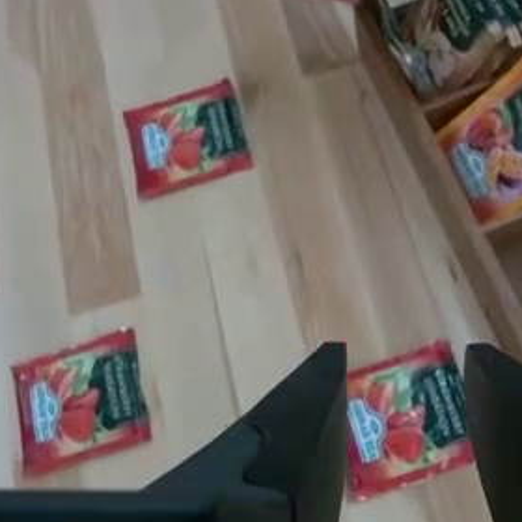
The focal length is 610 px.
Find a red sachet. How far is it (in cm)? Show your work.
Position in the image: (407, 403)
Opposite edges: (380, 364), (420, 478)
Apparent size = √((420 − 380)² + (478 − 364)²) = 121 px
Actual size ≈ 6.3 cm
Depth = focal length × actual size / apparent size = 610 × 6.3 / 121 = 31.8 cm
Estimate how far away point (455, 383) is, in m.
0.326
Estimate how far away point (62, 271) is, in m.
0.372
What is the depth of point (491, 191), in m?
0.322
